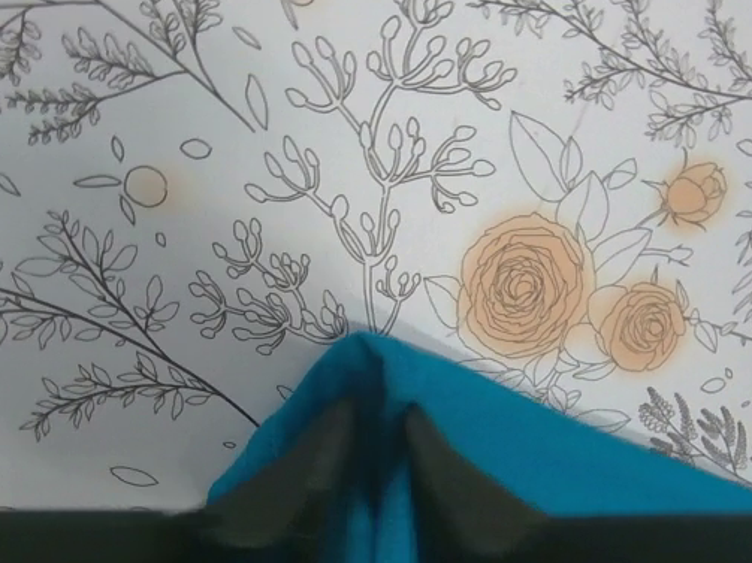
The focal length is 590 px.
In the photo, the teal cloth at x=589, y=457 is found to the right of the gripper.
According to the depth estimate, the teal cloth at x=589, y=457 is 17.4cm from the camera.
